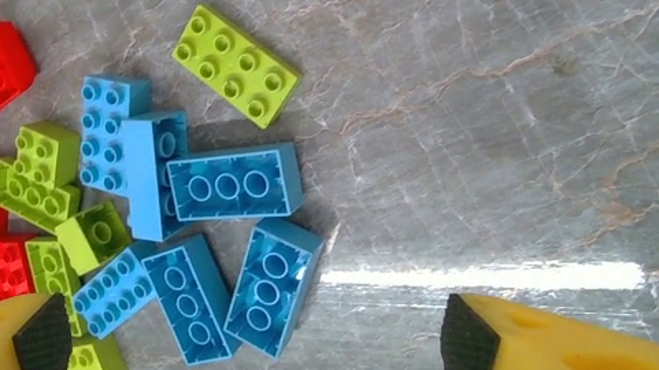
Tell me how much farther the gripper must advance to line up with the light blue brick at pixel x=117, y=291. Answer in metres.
0.167 m
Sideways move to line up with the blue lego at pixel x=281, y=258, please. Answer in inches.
0.5 in right
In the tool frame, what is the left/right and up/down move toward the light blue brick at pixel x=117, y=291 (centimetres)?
7.9 cm left / 15.5 cm down
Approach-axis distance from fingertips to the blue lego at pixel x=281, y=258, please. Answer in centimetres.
13.2 cm
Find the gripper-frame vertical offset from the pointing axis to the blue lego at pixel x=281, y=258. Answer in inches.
4.0 in down
